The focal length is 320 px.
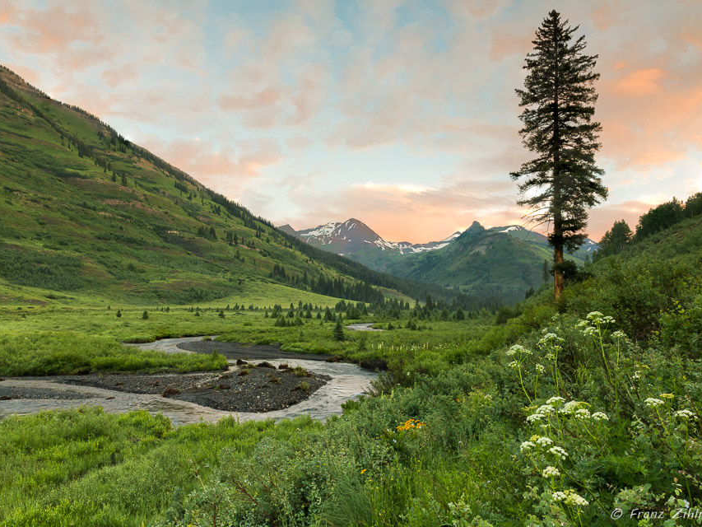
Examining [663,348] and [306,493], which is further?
[663,348]

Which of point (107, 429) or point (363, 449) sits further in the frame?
point (107, 429)

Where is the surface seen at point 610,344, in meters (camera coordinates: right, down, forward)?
(4.97, 1.58, 6.28)

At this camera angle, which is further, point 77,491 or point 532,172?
point 532,172

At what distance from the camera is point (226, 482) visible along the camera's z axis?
5084 mm

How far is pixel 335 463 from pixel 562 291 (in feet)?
60.4

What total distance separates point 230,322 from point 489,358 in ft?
219

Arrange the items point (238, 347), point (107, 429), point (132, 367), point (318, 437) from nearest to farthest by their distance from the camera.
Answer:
point (318, 437) → point (107, 429) → point (132, 367) → point (238, 347)

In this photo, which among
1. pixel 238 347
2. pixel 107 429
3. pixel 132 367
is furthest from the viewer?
pixel 238 347

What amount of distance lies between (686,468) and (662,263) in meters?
11.6

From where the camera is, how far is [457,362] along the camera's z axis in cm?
1770

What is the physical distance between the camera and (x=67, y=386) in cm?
2255

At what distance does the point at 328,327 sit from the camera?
62.5m

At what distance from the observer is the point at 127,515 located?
6347mm

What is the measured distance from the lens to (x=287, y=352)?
4135 cm

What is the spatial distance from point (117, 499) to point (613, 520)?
9157mm

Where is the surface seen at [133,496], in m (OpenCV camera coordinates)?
(-5.13, 5.49, 7.25)

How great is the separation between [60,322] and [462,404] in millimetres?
66390

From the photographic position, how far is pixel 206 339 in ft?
160

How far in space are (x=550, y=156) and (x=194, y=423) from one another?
88.4ft

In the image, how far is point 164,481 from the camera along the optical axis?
7.95m

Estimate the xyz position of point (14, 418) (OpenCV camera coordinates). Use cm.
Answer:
(-1509, 697, 1361)

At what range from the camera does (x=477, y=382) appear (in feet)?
33.0
